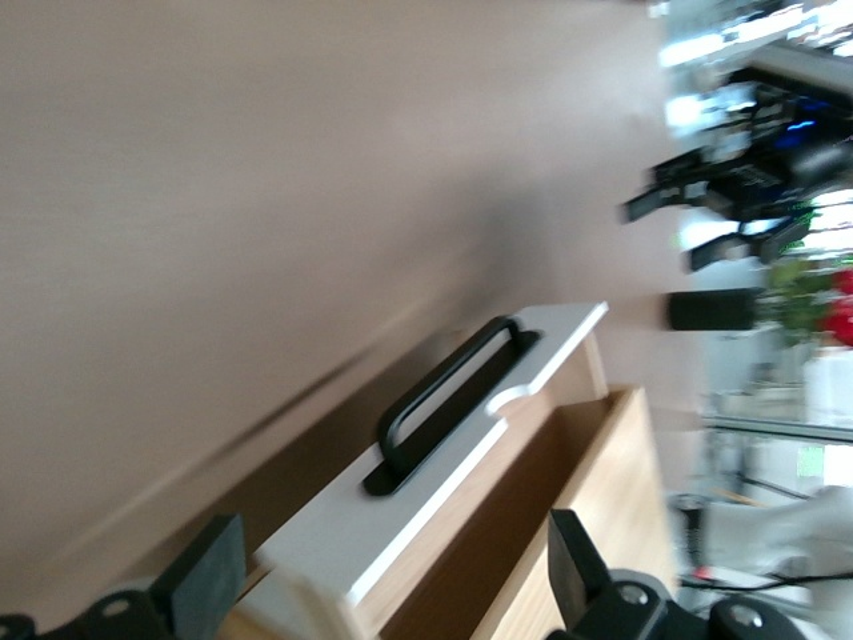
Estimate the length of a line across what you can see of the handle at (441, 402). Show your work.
Actual span ≈ 3.8 cm
Endpoints: (419, 381), (460, 420)
Apparent span = sqrt((460 - 419)^2 + (420 - 381)^2) = 57 px
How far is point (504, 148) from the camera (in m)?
0.694
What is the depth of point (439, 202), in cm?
58.4
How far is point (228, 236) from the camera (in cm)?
38.9
